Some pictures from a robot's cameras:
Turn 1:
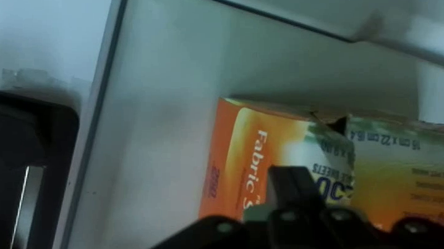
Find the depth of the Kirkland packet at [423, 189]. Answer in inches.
9.0

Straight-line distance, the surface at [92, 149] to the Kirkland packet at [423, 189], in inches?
8.0

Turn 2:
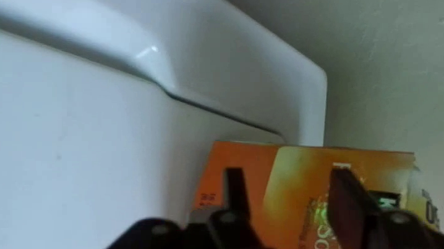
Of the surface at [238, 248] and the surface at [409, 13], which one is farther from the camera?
surface at [409, 13]

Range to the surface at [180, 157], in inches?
11.6

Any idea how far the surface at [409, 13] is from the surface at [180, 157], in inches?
14.0

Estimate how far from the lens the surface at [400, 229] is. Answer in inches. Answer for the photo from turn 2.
4.8

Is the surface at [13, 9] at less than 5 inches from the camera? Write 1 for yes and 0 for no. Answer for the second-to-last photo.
0

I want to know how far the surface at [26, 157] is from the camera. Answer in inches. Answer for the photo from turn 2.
7.9

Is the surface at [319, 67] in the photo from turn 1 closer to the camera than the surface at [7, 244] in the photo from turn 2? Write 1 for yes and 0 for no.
0

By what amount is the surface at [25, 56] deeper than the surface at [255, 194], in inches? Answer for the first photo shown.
1.6

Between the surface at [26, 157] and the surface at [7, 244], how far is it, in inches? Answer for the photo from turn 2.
1.5

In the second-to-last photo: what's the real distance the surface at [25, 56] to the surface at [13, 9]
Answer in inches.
1.1

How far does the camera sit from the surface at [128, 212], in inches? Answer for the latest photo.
10.0

